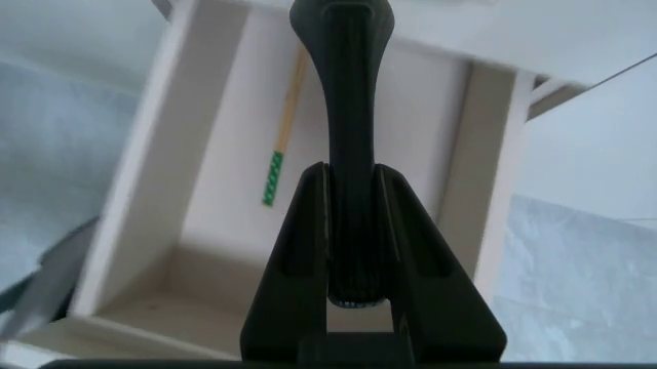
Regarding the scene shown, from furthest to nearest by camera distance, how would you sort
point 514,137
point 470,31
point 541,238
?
point 541,238 → point 514,137 → point 470,31

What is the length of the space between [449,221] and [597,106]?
0.193 metres

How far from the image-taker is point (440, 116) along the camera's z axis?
474 mm

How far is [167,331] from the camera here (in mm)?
318

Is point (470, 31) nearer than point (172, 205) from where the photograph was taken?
Yes

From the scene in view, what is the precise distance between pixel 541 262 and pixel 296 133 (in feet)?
2.495

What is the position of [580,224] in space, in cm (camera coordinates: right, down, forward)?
(64.4, 10.9, 85.3)

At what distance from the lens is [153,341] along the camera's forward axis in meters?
0.299

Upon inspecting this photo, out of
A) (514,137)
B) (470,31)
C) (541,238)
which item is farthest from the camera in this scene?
(541,238)

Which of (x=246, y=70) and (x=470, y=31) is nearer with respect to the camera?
(x=470, y=31)

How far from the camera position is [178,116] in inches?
13.66

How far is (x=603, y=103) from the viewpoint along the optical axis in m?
0.317

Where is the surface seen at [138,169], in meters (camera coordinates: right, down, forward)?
(-0.173, -0.012, 0.304)

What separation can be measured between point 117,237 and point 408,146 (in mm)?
358

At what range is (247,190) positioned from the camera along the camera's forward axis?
17.60 inches

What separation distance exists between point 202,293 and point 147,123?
0.234 m

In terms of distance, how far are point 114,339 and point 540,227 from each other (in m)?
0.924

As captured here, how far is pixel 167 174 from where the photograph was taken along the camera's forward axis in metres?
0.359

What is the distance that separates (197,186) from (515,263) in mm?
798

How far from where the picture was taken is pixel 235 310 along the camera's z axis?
431 millimetres

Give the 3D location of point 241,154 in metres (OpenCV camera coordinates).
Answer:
(-0.115, -0.038, 0.448)

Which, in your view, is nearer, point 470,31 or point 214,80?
point 470,31

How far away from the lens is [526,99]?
355mm
